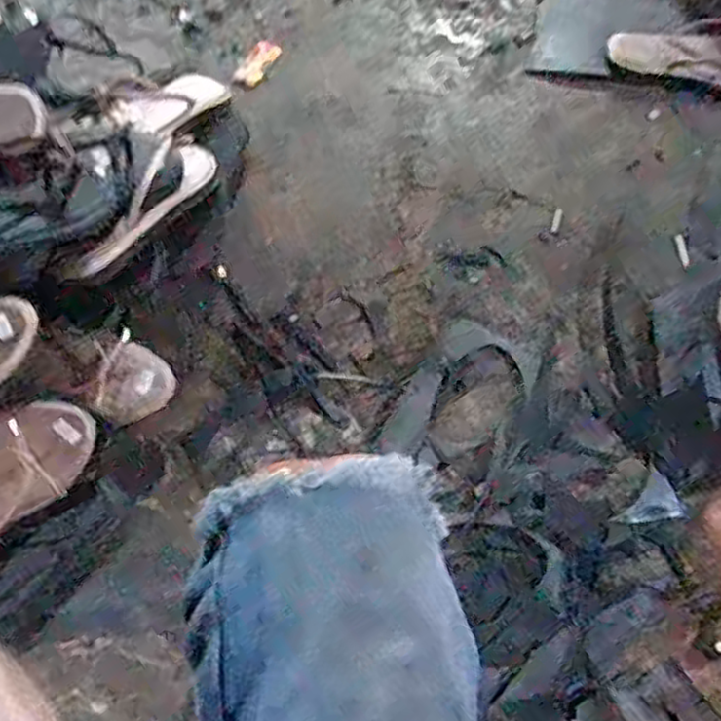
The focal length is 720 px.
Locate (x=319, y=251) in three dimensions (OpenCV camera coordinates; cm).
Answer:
(-4.7, -12.3, 85.6)

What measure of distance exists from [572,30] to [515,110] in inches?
6.03

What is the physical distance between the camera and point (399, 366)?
2.605ft

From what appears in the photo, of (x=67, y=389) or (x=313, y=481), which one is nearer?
(x=313, y=481)

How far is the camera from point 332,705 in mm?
311

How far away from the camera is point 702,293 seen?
78.8 centimetres

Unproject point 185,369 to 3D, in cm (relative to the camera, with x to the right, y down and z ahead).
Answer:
(-18.0, 1.2, 75.2)

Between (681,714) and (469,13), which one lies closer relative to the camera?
(681,714)

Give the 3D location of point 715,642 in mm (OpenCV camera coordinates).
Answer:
(333, 265, 649)

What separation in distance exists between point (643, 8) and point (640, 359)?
1.782 ft

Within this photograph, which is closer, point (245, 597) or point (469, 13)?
point (245, 597)

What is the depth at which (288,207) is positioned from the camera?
0.873 meters

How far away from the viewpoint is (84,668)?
0.648 meters

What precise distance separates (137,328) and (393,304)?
0.918 ft

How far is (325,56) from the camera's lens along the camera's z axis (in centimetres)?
100.9

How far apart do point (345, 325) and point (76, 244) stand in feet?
0.935

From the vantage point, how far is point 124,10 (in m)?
1.048

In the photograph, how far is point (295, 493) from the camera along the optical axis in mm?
333

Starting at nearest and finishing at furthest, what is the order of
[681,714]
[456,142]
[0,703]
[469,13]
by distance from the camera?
[0,703], [681,714], [456,142], [469,13]

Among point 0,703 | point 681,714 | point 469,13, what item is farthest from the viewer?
point 469,13

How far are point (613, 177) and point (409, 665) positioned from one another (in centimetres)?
74.9

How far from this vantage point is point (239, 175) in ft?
2.885

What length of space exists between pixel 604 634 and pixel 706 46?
0.759 meters
